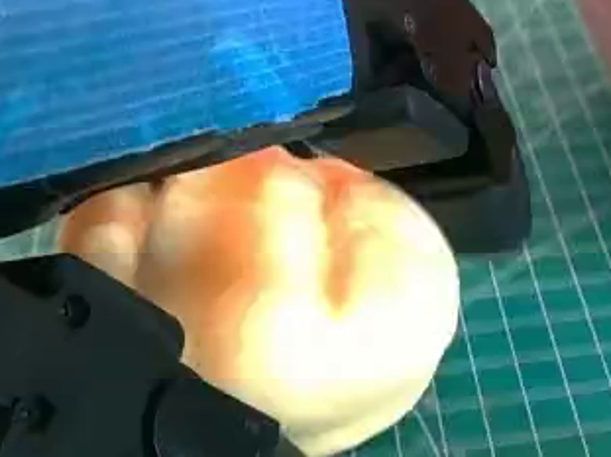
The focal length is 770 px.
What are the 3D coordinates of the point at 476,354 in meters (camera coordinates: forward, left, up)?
(0.172, -0.039, -0.029)

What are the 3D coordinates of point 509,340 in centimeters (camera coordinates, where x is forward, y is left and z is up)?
(17.3, -4.7, -2.6)

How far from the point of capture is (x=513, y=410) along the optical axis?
0.531ft

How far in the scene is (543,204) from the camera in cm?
19.8

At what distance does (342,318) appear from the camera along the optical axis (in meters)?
0.118

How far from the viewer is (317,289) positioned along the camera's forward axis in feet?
0.392

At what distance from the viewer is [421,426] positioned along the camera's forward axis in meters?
0.162

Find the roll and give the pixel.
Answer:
(272, 293)

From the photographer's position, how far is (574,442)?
155 millimetres

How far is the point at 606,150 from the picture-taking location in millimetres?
209

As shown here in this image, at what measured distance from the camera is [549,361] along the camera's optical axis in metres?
0.168
